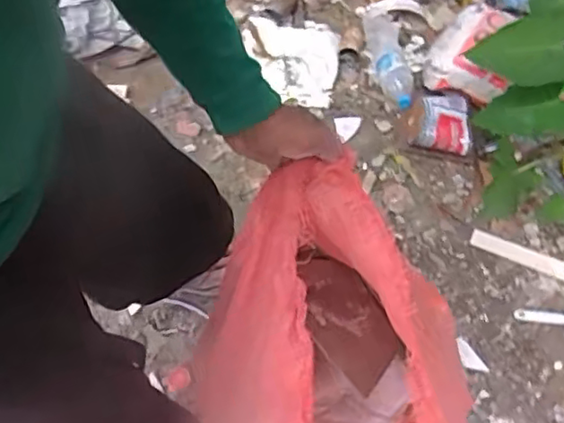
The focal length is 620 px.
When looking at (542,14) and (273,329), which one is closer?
(273,329)

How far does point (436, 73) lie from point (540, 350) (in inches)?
25.17

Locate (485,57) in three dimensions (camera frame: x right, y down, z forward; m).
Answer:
(0.407, -0.307, 1.193)

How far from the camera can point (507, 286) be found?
1.265m

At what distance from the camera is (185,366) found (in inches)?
47.97

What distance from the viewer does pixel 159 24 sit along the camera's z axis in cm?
53.5

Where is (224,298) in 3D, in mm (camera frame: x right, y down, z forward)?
(-69, 107, 786)

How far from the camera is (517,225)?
1283mm

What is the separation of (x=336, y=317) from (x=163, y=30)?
389 millimetres

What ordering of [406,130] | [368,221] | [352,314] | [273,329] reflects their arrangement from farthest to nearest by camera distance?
[406,130] → [352,314] → [273,329] → [368,221]

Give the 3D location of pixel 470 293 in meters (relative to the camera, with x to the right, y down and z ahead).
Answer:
(0.389, 0.167, 1.263)

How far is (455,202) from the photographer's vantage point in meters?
1.330

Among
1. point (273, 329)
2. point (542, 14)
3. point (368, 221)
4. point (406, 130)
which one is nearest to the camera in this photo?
point (368, 221)

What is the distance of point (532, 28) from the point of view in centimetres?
116.2

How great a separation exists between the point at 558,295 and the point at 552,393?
0.194m

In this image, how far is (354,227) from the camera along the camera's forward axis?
636 mm

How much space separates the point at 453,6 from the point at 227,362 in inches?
45.84

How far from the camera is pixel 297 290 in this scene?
2.248ft

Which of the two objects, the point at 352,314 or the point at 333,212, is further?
the point at 352,314

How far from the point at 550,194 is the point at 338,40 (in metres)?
0.621

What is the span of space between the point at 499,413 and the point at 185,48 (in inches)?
37.20

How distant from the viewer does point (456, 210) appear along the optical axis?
132.5 centimetres

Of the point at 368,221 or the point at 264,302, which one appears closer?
the point at 368,221
